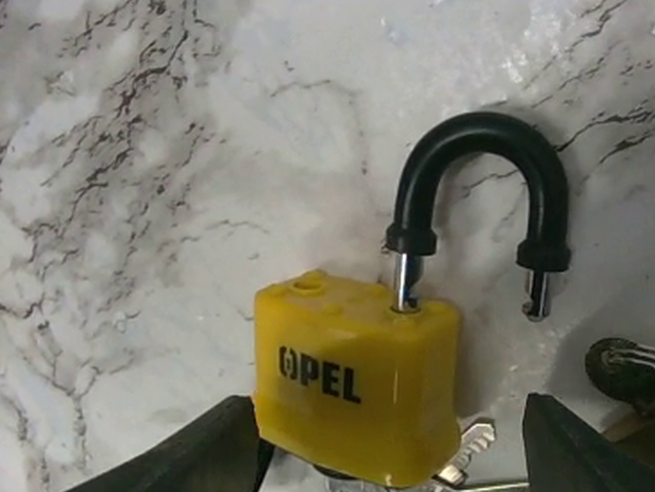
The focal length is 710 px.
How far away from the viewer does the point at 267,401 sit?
0.524 ft

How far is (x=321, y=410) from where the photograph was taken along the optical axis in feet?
0.490

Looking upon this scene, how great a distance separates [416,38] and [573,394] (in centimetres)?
8.2

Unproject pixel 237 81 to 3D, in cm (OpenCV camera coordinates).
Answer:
(-2.0, -3.8, 17.1)

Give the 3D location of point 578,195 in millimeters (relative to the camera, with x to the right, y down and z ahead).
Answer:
(49, -10, 135)

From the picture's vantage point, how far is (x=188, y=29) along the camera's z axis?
173 mm

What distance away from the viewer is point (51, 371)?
250mm

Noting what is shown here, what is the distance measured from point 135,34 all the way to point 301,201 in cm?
5.8

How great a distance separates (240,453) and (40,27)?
129mm

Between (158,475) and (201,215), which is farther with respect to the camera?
(201,215)

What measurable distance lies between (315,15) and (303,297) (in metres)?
0.060

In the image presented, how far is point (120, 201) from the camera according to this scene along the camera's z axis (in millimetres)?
204

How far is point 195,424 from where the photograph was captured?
5.00 inches

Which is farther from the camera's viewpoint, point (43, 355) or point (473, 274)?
point (43, 355)

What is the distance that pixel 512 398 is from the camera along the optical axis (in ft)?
0.512

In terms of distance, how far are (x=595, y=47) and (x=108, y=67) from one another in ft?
0.400

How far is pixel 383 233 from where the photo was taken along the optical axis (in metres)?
0.162

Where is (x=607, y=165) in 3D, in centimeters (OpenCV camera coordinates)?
(5.3, -1.5, 13.0)

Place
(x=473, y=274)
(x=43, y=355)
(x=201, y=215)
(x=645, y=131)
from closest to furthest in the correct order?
1. (x=645, y=131)
2. (x=473, y=274)
3. (x=201, y=215)
4. (x=43, y=355)

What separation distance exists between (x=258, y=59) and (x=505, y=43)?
0.058 m

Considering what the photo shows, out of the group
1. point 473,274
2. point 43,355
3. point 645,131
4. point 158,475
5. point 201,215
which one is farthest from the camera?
point 43,355

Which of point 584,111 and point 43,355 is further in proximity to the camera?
point 43,355

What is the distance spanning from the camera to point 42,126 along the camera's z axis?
8.32 inches
